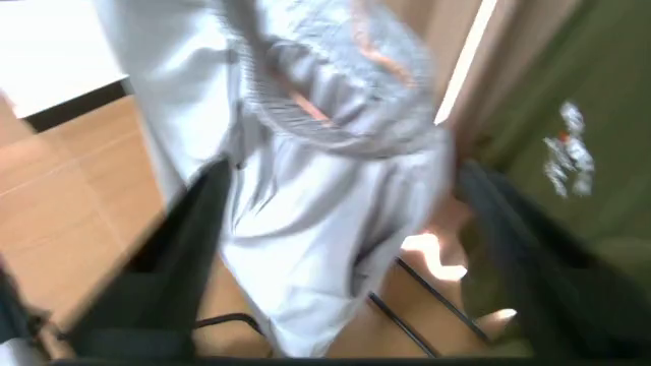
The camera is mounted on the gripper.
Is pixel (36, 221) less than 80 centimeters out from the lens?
No.
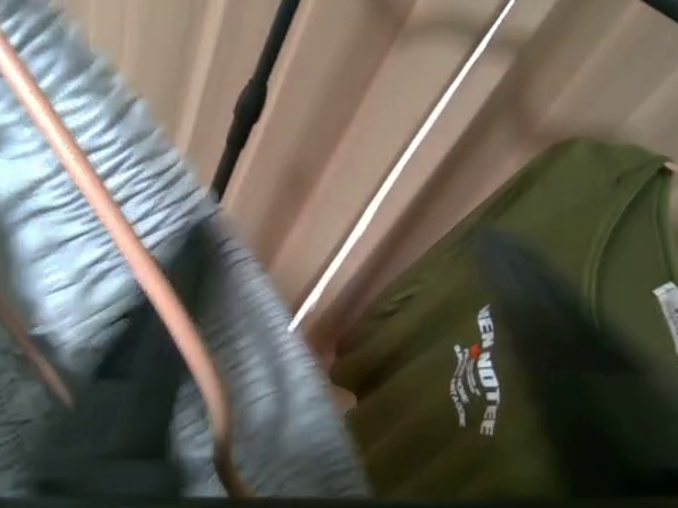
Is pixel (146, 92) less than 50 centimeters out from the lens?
No.
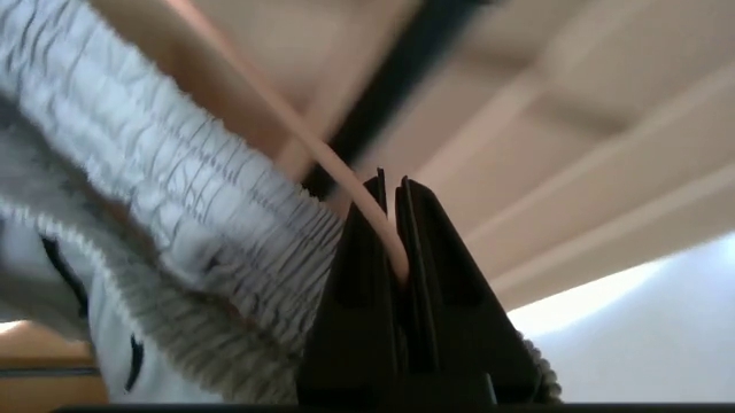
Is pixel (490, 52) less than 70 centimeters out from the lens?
Yes.
